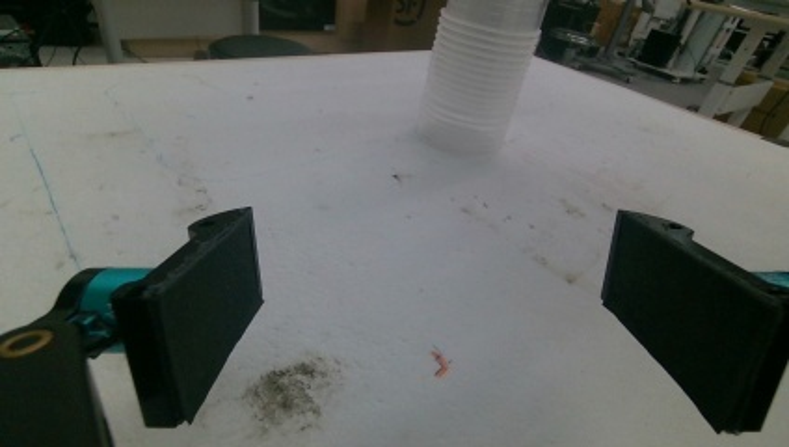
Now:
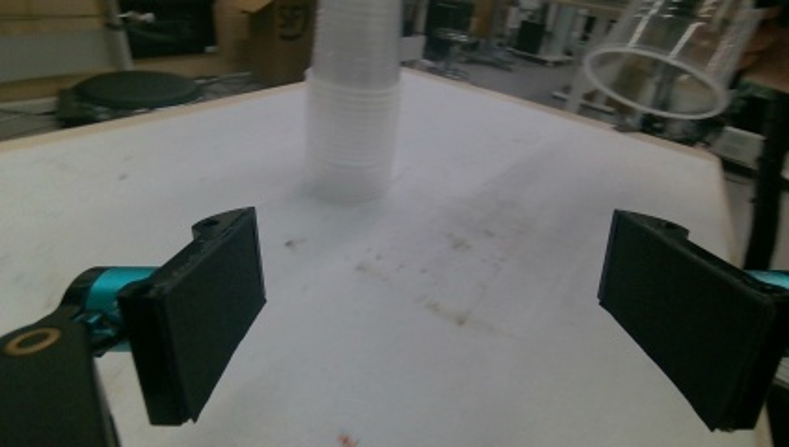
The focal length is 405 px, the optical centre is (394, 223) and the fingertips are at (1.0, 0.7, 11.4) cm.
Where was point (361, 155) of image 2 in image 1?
[482, 102]
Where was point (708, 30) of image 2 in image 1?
out of view
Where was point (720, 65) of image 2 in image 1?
out of view
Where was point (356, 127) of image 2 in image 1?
[482, 71]
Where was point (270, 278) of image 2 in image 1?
[376, 203]
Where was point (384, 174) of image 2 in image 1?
[499, 133]
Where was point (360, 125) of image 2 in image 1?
[486, 69]
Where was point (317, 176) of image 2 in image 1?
[430, 122]
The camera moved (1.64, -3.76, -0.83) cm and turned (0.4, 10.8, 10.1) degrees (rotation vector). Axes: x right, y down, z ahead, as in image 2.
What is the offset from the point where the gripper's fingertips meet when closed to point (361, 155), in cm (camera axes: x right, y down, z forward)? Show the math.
Match in image 1: (482, 102)
Lens distortion: small
Corrected for the turn = (482, 102) rotated by (-0.4, -10.8, -10.1) degrees = (383, 101)
Shift in y = 101 - 155 = -54 px
Pixels from centre = 101 - 223 = -122 px
Depth = (focal length · move down - pixels from centre · move ahead) / shift = (405 · (-3.76) - (-122) · (-0.83)) / (-54) = (-1522.8 - 101.26) / (-54) = -1624.06 / (-54) = 30.1 cm
Right of the camera = (x - centre x) · depth / focal length = (361 - 394) · 30.1 / 405 = -2.5 cm
Down from the camera = (y - centre y) · depth / focal length = (155 - 223) · 30.1 / 405 = -5.1 cm
From the fingertips = (right, down, depth) - fingertips = (-2.5, -5.1, 30.1) - (1.0, 0.7, 11.4) = (-3.5, -5.8, 18.7) cm
If I closed now, would that point be between the fingertips? no
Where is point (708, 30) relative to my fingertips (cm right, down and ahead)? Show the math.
Match in image 1: out of view, so can't triangulate
Depth by eye ≈ 20.4 cm
Right of the camera = (x - centre x) · depth / focal length = (708 - 394) · 20.4 / 405 = 15.8 cm
Down from the camera = (y - centre y) · depth / focal length = (30 - 223) · 20.4 / 405 = -9.7 cm
From the fingertips = (right, down, depth) - fingertips = (15.8, -9.7, 20.4) - (1.0, 0.7, 11.4) = (14.8, -10.4, 9.0) cm
If I closed now, would that point be between the fingertips? no
